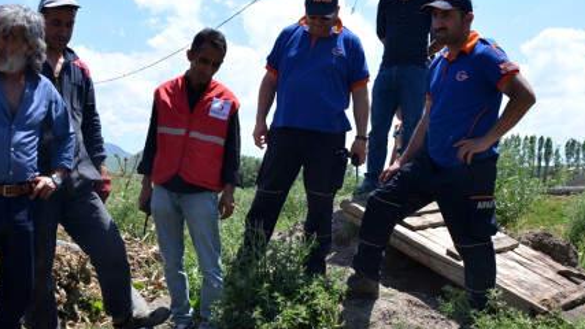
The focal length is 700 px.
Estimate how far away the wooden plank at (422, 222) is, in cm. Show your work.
Edge pixels: (403, 225), (443, 218)
Real span ≈ 36.6 cm
Apparent span = √((443 - 403)² + (225 - 218)²) = 41 px
Distance = focal length · real span / apparent span = 700 · 36.6 / 41 = 624.9 cm
